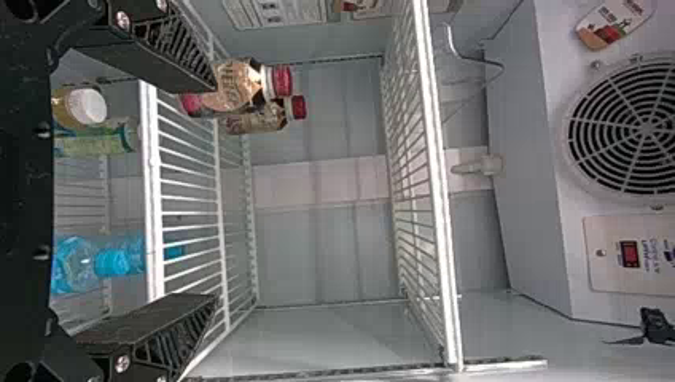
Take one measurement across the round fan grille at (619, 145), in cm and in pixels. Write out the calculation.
Real span: about 15.1 cm
Opposite edges: (619, 69), (619, 191)
Apparent span = 191 - 69 = 122 px
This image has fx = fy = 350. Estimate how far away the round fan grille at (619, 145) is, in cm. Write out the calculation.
Distance = focal length * real span / apparent span = 350 * 15.1 / 122 = 43.3 cm
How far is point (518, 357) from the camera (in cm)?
35.6
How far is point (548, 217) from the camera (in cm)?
49.3
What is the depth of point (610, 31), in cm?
42.8
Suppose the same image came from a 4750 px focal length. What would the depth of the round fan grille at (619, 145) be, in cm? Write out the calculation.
Distance = focal length * real span / apparent span = 4750 * 15.1 / 122 = 587.9 cm
